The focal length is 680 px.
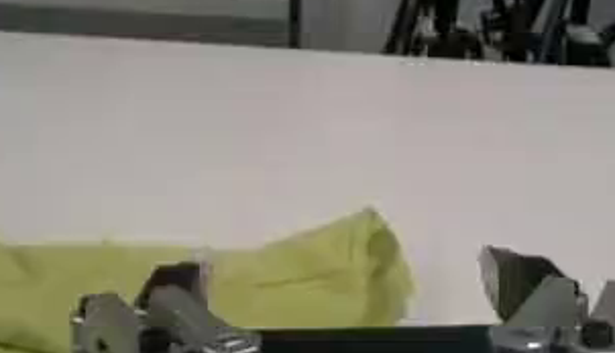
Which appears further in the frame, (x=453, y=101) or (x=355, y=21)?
(x=355, y=21)

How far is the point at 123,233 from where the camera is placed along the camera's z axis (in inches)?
15.99

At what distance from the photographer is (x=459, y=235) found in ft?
1.337

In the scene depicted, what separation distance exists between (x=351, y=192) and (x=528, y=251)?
120 millimetres

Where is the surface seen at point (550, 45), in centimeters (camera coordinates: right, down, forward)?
(44.9, -24.0, 121.0)

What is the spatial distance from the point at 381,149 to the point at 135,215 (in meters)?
0.187

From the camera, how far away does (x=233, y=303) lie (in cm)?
34.1

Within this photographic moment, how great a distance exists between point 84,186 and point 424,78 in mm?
334

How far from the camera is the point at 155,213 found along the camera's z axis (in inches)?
16.73

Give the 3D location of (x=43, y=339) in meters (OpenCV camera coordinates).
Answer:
(-0.118, 0.073, 0.313)

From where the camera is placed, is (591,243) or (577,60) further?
(577,60)

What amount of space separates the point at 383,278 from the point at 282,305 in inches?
2.17

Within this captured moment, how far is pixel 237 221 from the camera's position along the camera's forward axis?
0.419m

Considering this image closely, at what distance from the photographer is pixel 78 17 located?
1549 mm

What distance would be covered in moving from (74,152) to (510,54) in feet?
3.124

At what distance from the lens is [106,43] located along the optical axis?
2.312ft

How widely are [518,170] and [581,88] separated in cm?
19.7

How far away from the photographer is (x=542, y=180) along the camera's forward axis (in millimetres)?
468

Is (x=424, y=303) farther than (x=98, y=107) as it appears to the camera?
No

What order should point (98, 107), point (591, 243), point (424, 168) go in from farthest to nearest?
1. point (98, 107)
2. point (424, 168)
3. point (591, 243)

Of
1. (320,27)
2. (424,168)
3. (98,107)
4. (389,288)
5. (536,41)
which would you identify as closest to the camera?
(389,288)

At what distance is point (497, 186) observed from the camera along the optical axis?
1.504ft

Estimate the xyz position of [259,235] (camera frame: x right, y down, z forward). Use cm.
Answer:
(-2.8, 3.4, 40.6)
